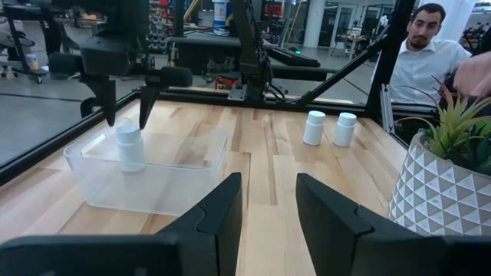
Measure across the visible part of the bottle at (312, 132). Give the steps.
Actual size ~ 7.6 cm
Edges: (310, 145), (318, 111)
Apparent size = sqrt((318 - 310)**2 + (145 - 111)**2) = 35 px
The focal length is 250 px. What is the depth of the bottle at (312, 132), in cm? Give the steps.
Depth = focal length * actual size / apparent size = 250 * 7.6 / 35 = 54.3 cm
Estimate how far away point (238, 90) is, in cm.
75.8
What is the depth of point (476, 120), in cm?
27.7
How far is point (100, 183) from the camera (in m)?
0.319
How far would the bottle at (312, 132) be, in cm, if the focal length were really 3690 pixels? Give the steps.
Depth = focal length * actual size / apparent size = 3690 * 7.6 / 35 = 801.3 cm
